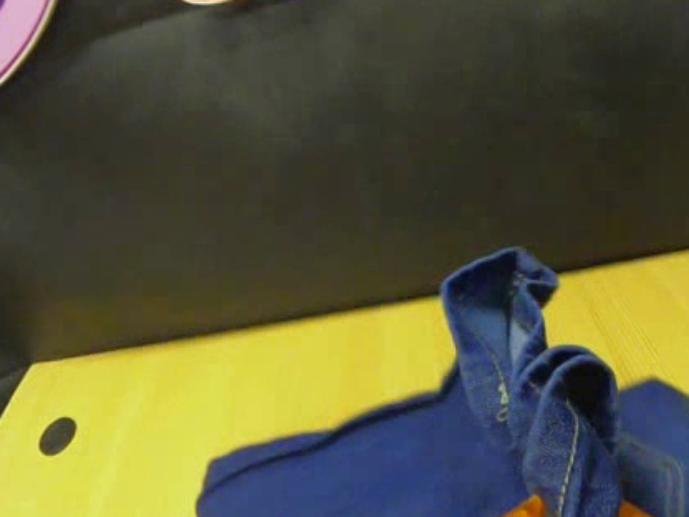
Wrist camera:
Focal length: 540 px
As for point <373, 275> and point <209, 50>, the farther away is point <373, 275>.
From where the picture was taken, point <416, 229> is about 45.1 cm away.
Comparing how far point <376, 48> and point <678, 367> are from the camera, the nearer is point <678, 367>.
